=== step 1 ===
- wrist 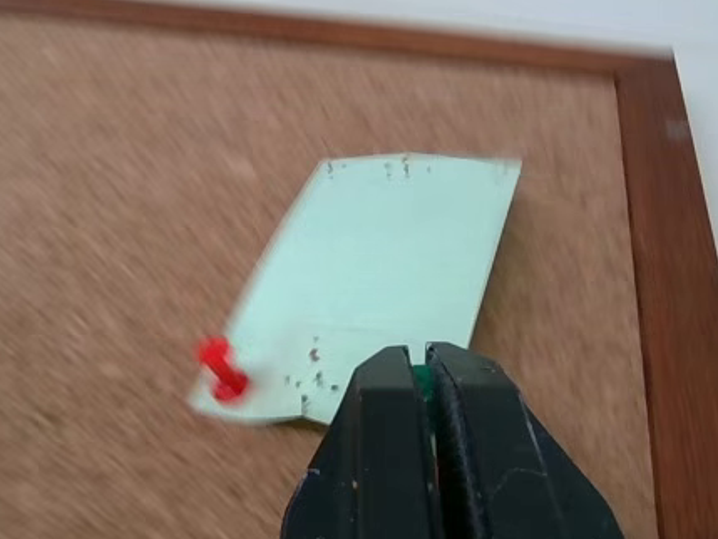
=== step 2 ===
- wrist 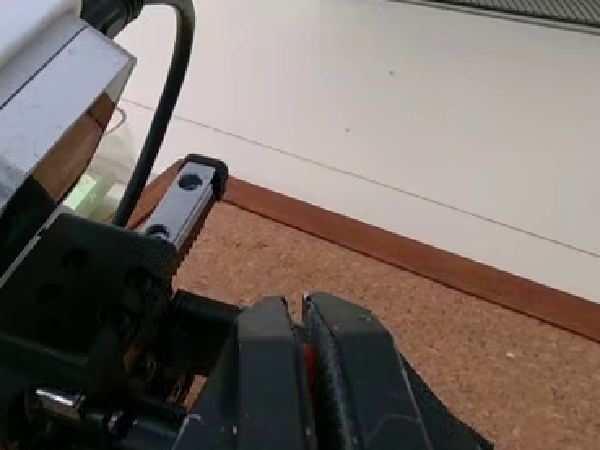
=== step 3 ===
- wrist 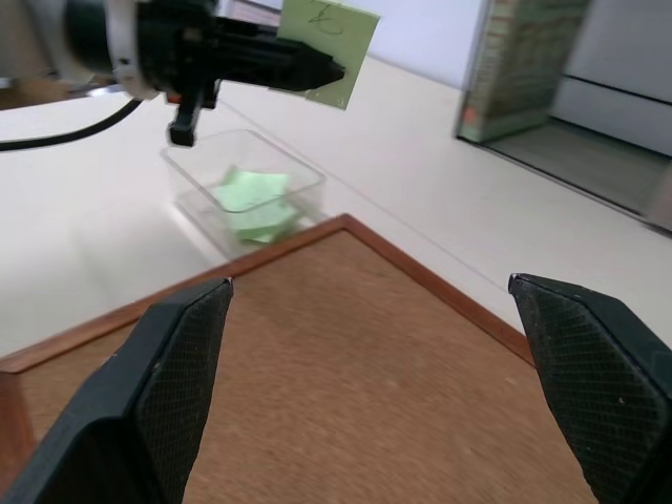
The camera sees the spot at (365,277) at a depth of 0.325 meters.
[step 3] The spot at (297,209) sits 0.358 meters from the camera.
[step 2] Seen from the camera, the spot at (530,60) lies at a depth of 0.434 meters.
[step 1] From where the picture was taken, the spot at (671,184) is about 0.163 meters away.
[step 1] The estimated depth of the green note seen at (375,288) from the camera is 0.137 meters.
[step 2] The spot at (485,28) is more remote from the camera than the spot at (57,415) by 0.350 meters.
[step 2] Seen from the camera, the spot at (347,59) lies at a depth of 0.464 meters.
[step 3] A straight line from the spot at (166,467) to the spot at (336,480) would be 0.163 meters long.
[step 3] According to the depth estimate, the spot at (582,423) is 0.074 meters from the camera.
